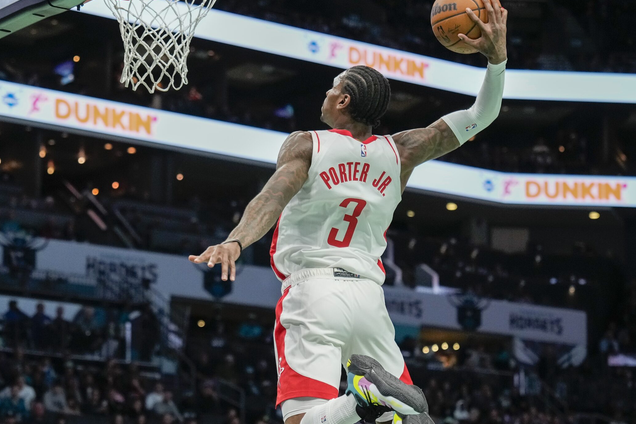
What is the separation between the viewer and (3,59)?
31.9 metres

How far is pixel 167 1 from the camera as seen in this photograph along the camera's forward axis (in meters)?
7.74

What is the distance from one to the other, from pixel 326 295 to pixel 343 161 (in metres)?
0.67

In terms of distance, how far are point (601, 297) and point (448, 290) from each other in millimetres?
6321

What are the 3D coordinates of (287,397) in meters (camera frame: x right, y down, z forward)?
(-0.15, 0.90, 5.37)

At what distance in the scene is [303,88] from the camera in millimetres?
34628

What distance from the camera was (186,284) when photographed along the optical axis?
2588 cm

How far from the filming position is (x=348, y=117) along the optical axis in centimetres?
567

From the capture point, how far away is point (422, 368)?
23886 mm

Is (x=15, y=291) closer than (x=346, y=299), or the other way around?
(x=346, y=299)

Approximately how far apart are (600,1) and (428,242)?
12.1 meters

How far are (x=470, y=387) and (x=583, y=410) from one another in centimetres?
338

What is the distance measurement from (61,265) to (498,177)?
1547cm

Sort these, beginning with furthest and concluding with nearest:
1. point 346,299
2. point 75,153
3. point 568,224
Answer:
1. point 568,224
2. point 75,153
3. point 346,299

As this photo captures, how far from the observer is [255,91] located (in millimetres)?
35299

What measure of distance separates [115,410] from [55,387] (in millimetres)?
1001

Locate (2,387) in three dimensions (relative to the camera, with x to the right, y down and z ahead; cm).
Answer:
(-477, 266, 1664)

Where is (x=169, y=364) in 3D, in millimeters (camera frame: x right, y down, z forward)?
(-2817, 2897, 20976)

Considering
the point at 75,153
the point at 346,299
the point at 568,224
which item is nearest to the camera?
the point at 346,299

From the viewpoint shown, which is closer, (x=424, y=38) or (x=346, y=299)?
(x=346, y=299)

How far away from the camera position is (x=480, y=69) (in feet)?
110

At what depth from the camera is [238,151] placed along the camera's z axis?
29.2 m

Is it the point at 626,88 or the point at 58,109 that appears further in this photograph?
the point at 626,88
